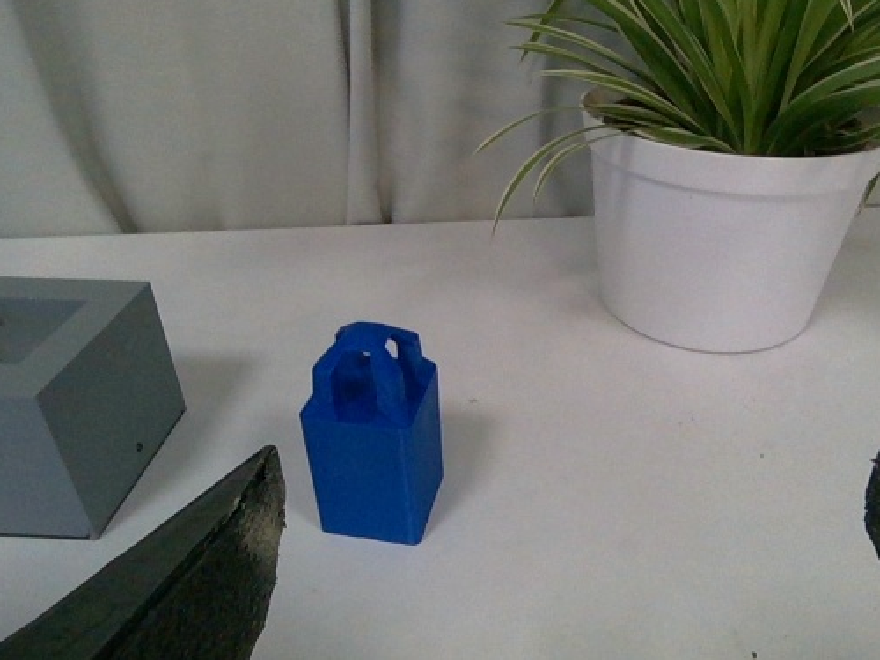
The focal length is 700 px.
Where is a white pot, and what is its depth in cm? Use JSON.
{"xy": [717, 243], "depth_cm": 39.5}
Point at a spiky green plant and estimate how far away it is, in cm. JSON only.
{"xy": [752, 14], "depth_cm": 35.8}
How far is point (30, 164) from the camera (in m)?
0.54
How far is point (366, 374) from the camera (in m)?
0.28
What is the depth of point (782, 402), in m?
0.40
